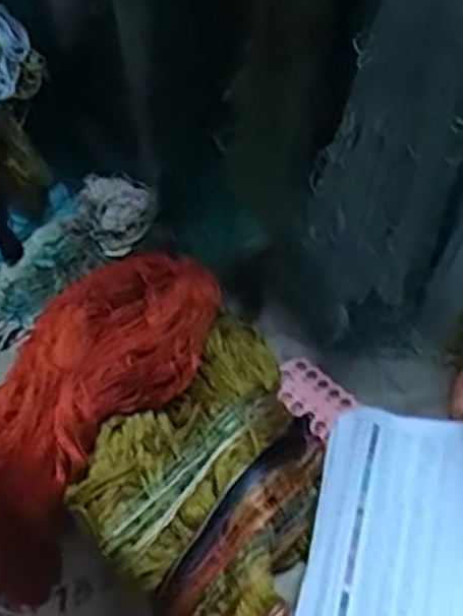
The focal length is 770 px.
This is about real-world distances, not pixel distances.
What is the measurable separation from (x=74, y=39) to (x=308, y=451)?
445 mm

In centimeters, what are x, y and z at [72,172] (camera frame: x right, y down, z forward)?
(-17.6, -15.1, 85.5)

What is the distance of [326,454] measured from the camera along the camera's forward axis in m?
0.740

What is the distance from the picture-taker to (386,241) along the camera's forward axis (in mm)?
680

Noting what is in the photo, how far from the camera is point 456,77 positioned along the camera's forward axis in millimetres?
536

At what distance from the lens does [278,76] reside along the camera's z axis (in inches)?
25.04

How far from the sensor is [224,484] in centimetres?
68.3

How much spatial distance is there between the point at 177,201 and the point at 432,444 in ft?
1.231

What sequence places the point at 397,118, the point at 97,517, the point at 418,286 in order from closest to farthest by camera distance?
the point at 397,118, the point at 97,517, the point at 418,286

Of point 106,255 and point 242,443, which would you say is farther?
point 106,255

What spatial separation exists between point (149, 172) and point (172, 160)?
30 mm

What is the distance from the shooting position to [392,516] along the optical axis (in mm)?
719

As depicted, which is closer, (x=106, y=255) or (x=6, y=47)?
(x=6, y=47)

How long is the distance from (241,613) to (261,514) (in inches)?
3.24

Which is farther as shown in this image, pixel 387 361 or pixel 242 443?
pixel 387 361

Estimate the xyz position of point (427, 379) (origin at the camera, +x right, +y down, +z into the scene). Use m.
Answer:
(0.211, 0.077, 0.835)

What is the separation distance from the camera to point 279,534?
670mm

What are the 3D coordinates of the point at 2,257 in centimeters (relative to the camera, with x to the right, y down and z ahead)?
(-24.4, -5.4, 81.8)

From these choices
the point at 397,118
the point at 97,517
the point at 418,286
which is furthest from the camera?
the point at 418,286

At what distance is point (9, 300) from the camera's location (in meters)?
0.807

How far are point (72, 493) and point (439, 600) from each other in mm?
339

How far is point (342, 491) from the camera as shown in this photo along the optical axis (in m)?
0.723

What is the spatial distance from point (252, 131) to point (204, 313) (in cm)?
18.9
